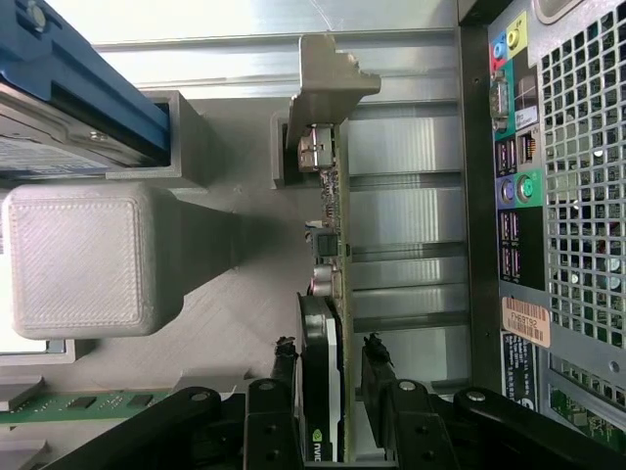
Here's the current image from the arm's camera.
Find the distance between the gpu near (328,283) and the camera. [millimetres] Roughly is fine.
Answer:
142
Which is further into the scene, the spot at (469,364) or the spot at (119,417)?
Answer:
spot at (469,364)
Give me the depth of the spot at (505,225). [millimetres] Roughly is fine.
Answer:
191
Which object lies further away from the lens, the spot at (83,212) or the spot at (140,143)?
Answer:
spot at (140,143)
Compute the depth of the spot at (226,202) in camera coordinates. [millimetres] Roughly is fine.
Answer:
208
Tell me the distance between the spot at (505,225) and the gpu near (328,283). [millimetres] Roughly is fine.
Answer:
105
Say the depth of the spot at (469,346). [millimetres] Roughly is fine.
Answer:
209
